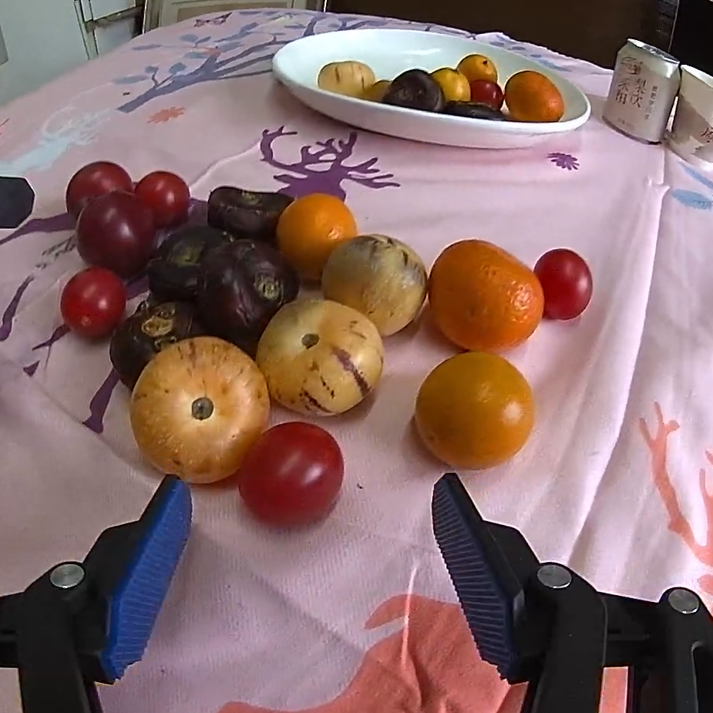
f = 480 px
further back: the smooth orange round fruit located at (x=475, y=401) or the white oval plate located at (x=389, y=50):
white oval plate
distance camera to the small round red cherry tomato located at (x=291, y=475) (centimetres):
12.6
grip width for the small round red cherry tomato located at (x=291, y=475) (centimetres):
2.9
